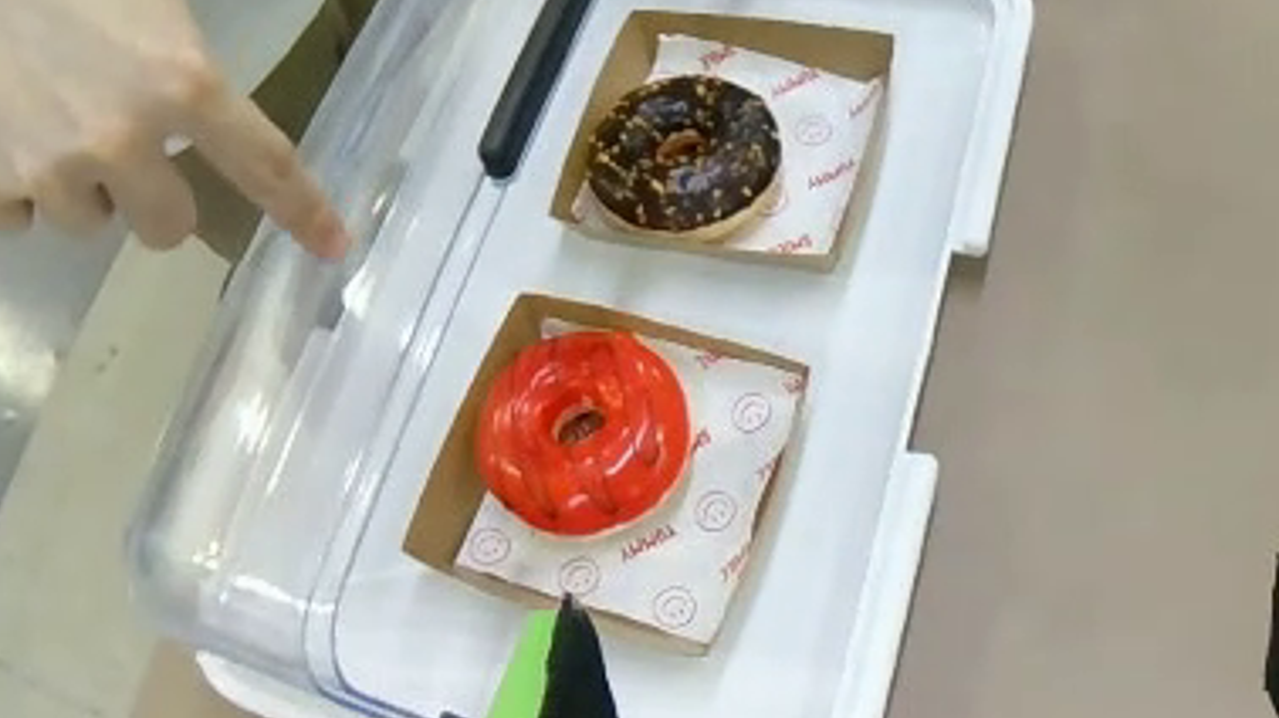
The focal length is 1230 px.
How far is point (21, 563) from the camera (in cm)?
145.2
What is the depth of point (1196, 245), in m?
0.558
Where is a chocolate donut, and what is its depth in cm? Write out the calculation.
Location: (685, 154)
Edges: (594, 142), (778, 168)
Size in pixels = √((778 − 594)² + (168 − 142)²) = 186 px
Actual size ≈ 8.9 cm
Depth = focal length × actual size / size in pixels = 1230 × 8.9 / 186 = 58.9 cm
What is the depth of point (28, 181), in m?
0.286
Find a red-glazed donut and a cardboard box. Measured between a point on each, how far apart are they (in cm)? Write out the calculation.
Red-glazed donut: pixel (580, 448), depth ≈ 49.6 cm
Cardboard box: pixel (850, 52), depth ≈ 60.7 cm
Difference across the image ≈ 21.3 cm
Depth difference = 60.7 − 49.6 = 11.1 cm
Total distance = √(difference across the image² + depth difference²) = √(21.3² + 11.1²) = 24.0 cm
